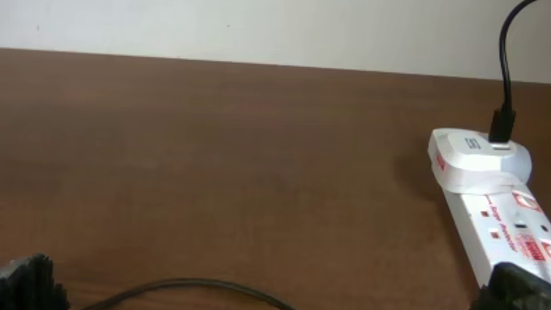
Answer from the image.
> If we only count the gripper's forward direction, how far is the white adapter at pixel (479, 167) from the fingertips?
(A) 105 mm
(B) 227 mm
B
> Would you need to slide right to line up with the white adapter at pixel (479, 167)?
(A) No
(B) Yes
B
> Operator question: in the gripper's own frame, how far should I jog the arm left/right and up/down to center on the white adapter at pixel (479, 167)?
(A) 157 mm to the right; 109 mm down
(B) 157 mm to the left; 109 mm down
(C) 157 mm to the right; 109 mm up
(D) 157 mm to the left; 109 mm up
A
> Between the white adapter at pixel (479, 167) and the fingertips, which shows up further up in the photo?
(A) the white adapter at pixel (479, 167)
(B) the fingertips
A
